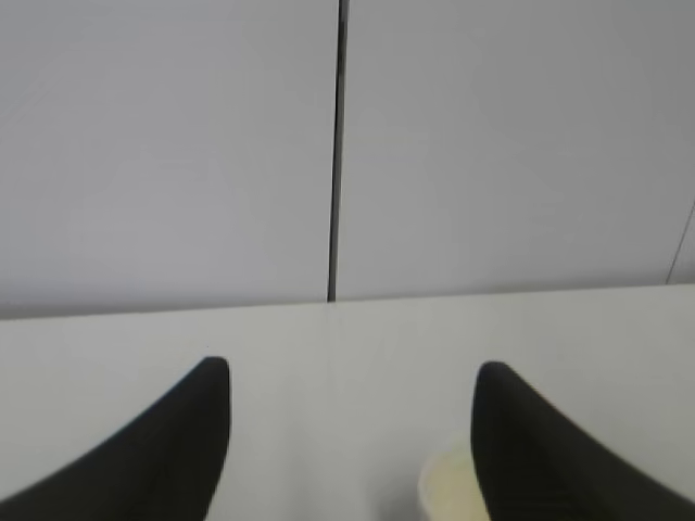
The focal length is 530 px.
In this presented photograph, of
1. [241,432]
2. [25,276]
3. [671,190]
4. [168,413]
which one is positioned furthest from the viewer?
[671,190]

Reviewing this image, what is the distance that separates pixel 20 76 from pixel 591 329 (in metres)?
0.539

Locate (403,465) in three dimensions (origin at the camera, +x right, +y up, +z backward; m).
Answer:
(0.037, -0.149, -0.359)

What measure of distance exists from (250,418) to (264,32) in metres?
0.297

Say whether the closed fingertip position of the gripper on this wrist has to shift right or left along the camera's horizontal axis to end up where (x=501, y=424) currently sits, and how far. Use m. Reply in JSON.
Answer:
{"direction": "right", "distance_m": 0.027}

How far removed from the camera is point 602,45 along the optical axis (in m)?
0.475

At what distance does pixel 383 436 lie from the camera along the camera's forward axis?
381 mm

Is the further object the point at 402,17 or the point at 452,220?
the point at 452,220

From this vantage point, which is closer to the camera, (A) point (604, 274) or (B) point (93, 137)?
(B) point (93, 137)

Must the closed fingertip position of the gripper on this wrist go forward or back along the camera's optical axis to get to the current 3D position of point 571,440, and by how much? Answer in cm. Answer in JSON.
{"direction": "back", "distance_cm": 3.5}

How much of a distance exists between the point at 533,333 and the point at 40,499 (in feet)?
1.604

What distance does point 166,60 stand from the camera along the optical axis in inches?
16.76

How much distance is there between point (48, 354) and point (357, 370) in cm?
25.5

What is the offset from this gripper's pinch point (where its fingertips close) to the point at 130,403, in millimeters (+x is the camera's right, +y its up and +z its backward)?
(-163, -87, -279)

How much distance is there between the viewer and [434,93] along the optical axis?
0.467 metres

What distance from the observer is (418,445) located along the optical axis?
37.5cm

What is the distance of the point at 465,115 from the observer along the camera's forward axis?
482 mm

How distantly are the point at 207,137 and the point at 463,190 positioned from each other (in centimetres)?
24.2

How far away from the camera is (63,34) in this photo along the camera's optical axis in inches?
16.04

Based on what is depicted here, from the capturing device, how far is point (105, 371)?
0.429 meters

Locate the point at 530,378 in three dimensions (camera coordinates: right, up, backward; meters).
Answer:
(0.152, -0.113, -0.446)

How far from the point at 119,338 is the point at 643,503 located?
46.6 centimetres

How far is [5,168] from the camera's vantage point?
44.8 centimetres

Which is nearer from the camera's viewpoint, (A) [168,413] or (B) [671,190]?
(A) [168,413]

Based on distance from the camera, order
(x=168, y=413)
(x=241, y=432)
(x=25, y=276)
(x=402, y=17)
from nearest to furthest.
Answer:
(x=168, y=413)
(x=241, y=432)
(x=402, y=17)
(x=25, y=276)

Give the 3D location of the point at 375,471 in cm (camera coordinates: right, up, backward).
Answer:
(1.8, -15.1, -35.4)

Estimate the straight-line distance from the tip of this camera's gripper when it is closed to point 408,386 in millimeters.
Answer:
323
